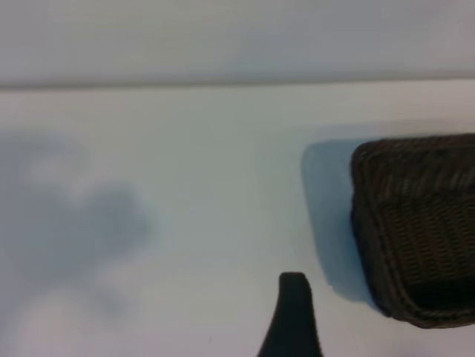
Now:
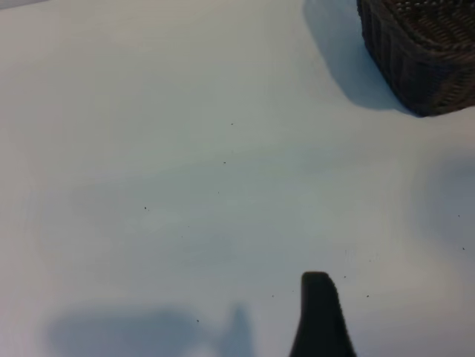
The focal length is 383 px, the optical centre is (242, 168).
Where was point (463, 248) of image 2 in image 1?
out of view
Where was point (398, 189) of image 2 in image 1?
out of view
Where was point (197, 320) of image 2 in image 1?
out of view
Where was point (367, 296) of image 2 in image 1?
out of view
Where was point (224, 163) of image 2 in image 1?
[217, 345]
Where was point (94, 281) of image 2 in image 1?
out of view
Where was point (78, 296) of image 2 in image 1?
out of view
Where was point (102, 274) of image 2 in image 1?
out of view
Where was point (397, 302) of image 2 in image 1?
out of view
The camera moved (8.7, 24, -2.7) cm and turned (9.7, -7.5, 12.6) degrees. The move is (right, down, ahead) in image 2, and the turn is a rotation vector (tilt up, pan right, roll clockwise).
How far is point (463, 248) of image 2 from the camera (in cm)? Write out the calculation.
In image 1: out of view, so can't triangulate
Depth by eye ≈ 32.6 cm
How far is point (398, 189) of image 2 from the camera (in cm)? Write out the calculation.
In image 1: out of view, so can't triangulate
Depth by eye ≈ 35.5 cm
